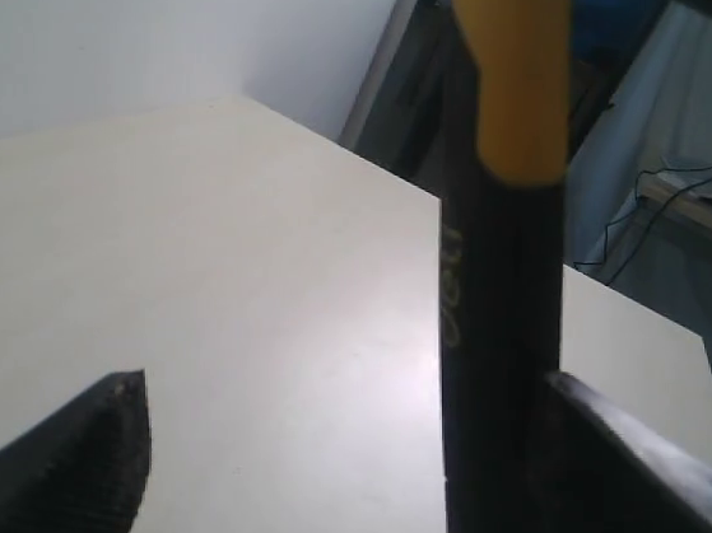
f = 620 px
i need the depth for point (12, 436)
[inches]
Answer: approximately 12.9 inches
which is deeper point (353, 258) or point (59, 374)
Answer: point (353, 258)
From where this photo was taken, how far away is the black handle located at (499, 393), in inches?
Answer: approximately 4.3 inches
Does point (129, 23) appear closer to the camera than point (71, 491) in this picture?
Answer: no
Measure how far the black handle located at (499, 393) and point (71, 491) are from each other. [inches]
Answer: approximately 2.7 inches
